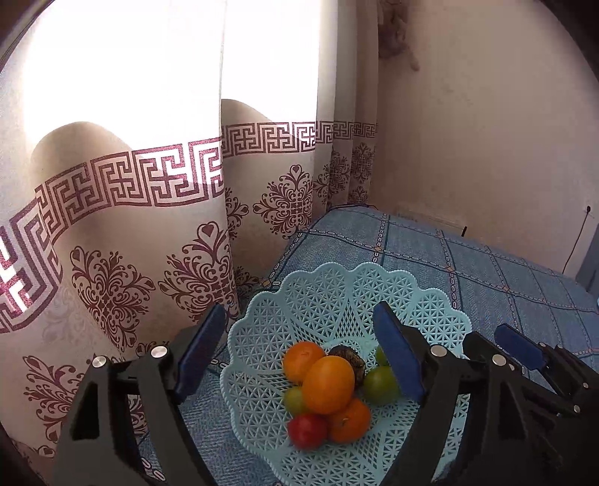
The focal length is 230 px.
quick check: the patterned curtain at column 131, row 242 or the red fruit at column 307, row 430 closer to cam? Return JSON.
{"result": "red fruit"}

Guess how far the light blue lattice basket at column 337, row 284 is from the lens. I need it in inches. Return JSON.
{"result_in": 9.2}

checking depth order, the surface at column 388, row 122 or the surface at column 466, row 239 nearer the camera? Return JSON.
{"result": "surface at column 466, row 239"}

